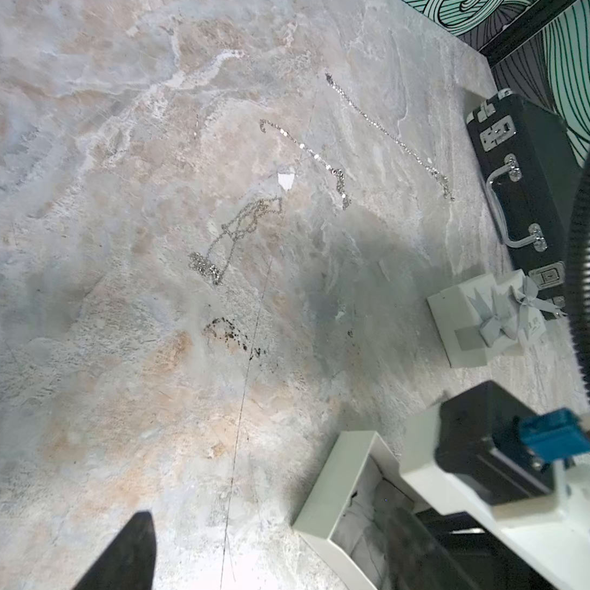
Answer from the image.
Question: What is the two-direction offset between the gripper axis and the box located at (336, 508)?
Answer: right 4.0 centimetres, down 11.0 centimetres

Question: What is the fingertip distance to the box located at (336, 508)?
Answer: roughly 14.5 centimetres

